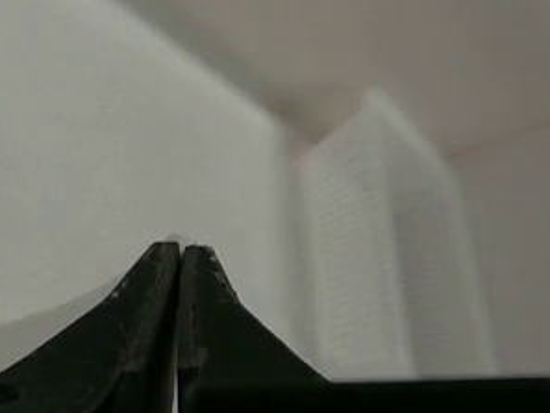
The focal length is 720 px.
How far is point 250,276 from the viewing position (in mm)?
675

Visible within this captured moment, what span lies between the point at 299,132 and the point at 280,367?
2.556ft

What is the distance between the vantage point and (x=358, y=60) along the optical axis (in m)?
0.775

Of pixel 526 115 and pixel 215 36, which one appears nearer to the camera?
pixel 215 36

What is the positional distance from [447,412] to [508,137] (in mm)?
973

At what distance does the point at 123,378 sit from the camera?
8.0 cm

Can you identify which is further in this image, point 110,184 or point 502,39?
point 502,39

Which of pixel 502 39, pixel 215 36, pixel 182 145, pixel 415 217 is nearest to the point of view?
pixel 182 145

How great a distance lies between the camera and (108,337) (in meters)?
0.093

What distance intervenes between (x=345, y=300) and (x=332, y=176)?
0.146 metres

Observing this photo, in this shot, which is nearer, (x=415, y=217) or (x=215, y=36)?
(x=215, y=36)

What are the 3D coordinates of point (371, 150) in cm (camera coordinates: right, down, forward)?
(10.0, -5.9, 77.5)

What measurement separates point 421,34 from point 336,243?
23.1cm

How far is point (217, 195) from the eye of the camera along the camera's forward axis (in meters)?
0.668

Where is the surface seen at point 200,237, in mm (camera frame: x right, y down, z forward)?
(-65, 27, 623)

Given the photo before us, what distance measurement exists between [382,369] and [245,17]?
1.167 feet

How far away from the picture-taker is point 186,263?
0.131 m

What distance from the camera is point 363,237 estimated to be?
0.743 metres

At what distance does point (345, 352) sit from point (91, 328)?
63.9 cm

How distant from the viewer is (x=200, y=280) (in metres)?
0.119

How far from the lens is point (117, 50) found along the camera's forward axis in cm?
59.9

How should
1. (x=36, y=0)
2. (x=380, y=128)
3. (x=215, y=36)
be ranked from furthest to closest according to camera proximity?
1. (x=380, y=128)
2. (x=215, y=36)
3. (x=36, y=0)

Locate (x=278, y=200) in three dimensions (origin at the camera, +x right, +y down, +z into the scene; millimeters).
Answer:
(3, -6, 768)
